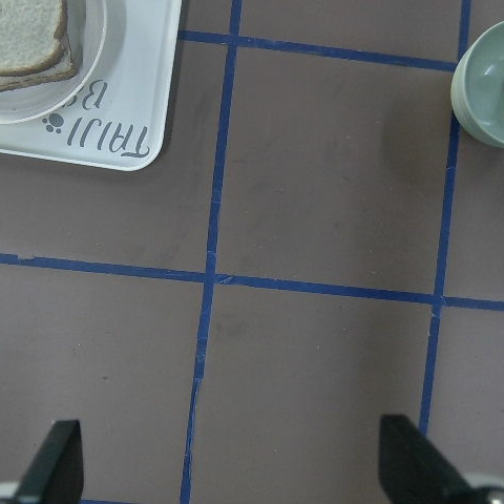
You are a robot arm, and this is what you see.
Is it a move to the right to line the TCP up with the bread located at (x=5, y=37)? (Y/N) N.
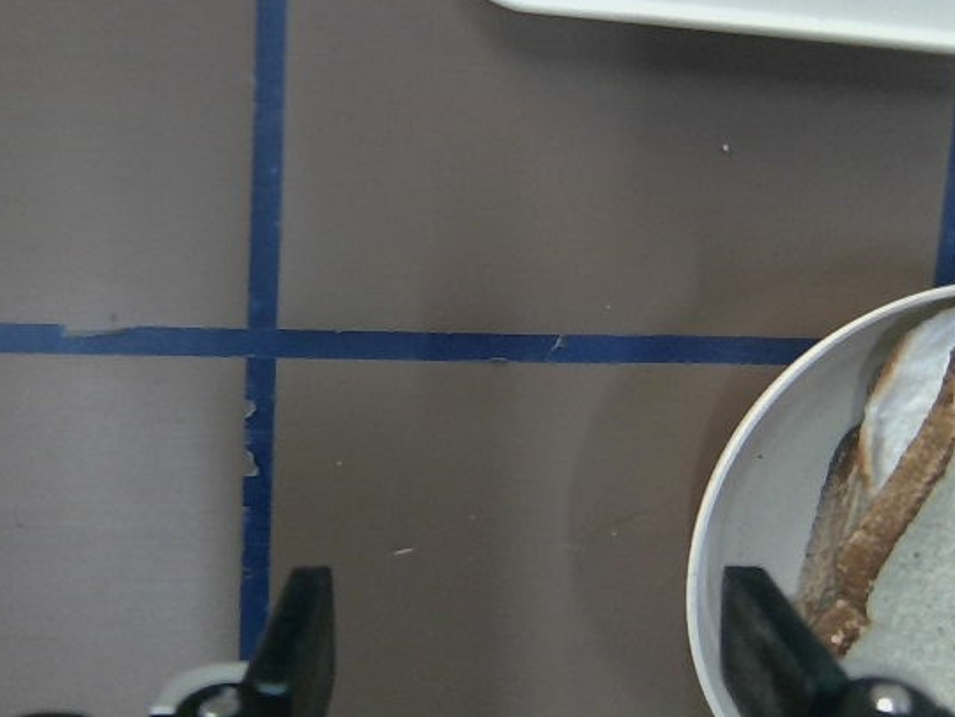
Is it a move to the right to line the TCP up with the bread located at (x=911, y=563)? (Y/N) Y.
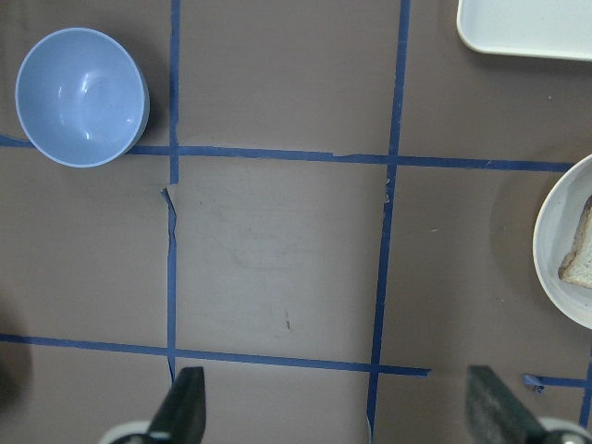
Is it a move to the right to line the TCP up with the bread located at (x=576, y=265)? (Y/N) Y.
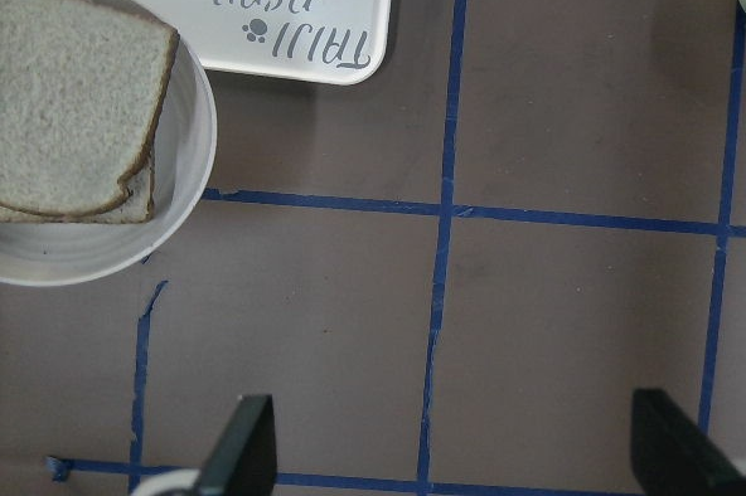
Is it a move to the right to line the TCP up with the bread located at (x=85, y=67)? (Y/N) N.
